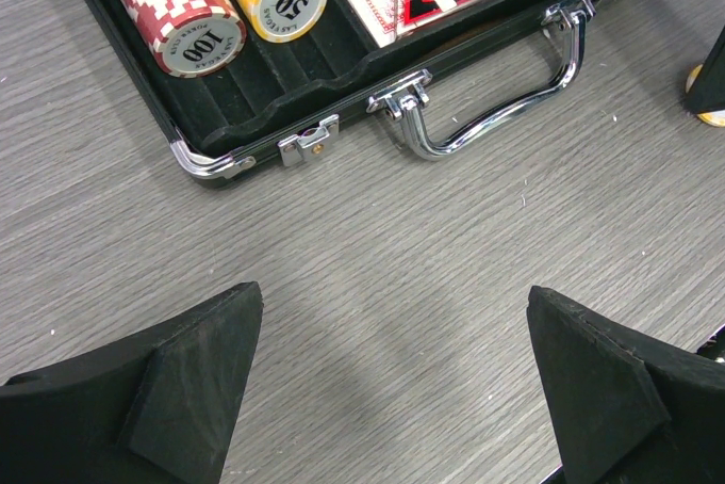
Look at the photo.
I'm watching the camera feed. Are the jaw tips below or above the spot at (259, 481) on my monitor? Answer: Above.
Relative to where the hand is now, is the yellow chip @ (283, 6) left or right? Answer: Left.
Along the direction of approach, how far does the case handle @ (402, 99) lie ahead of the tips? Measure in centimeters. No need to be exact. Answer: 10 cm.
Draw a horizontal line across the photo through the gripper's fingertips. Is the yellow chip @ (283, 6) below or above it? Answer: Above.
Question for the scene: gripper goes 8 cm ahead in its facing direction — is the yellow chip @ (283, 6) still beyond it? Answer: Yep.
